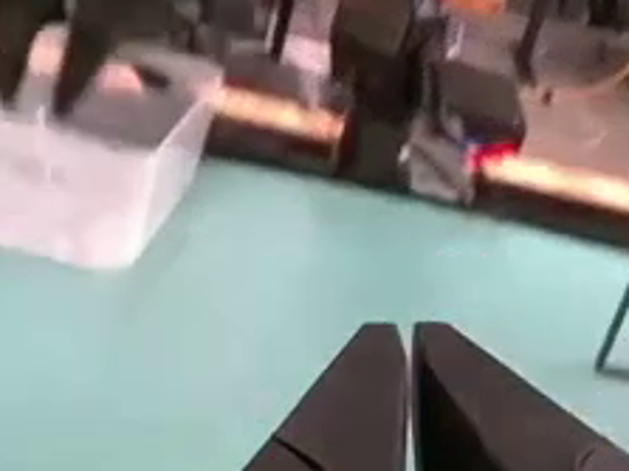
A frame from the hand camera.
Give me the depth of the surface at x=418, y=35. Answer in a sentence. -> Its depth is about 67.0 cm.
So how far away from us is the surface at x=139, y=435 in this picture? Tell me briefly. -> About 43.9 cm from the camera.
Now determine: the surface at x=497, y=243 or the surface at x=86, y=430, which is farther from the camera? Answer in a sentence. -> The surface at x=497, y=243 is the farther one.
Which one is farther, camera-wise: the surface at x=21, y=410 or the surface at x=365, y=7? Answer in a sentence. -> The surface at x=365, y=7 is more distant.
At what distance from the camera does the surface at x=241, y=458 appear? Tell me briefly. -> Maybe 44.1 cm.
Could you work out the distance between the surface at x=86, y=430 and the surface at x=497, y=243? Tell me briefly. -> About 37.2 cm, straight-line.
